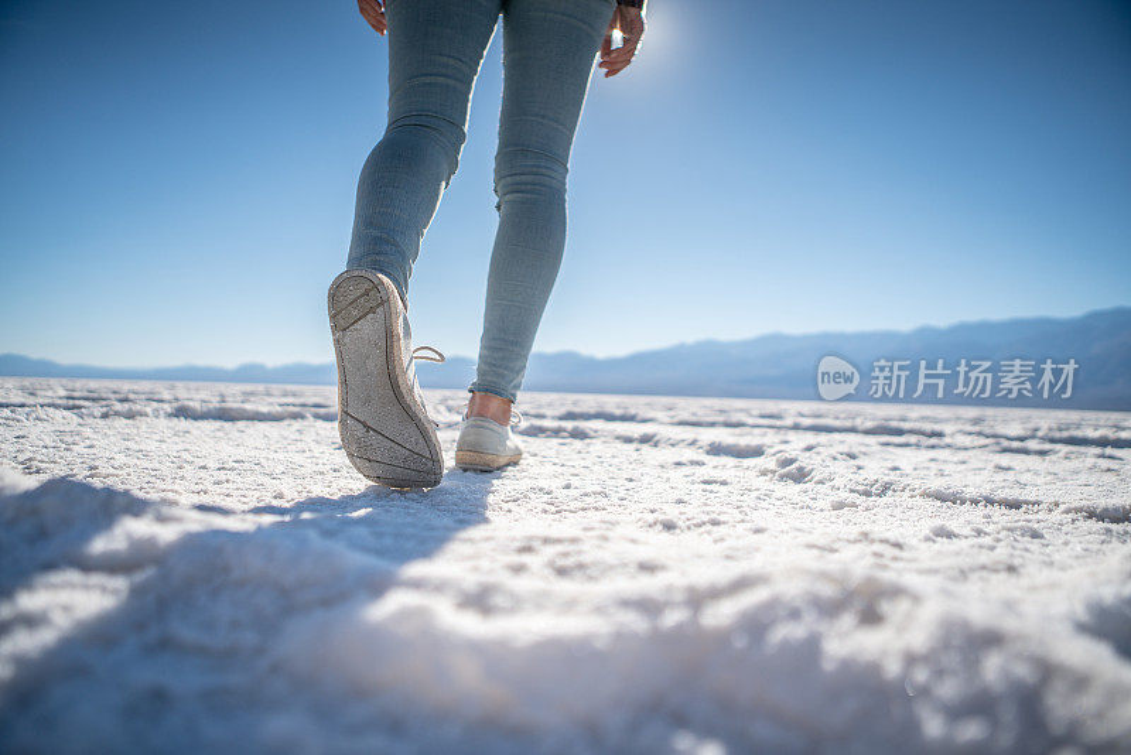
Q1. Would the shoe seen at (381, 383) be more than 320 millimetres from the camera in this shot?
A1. yes

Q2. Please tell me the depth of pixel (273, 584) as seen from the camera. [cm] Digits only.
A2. 44.3

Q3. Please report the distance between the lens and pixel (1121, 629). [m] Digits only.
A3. 0.423

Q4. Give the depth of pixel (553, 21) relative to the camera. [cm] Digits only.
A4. 93.1

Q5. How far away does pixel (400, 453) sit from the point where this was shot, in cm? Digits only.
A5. 71.3

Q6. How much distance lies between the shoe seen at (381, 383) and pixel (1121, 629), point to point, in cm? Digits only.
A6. 67.1

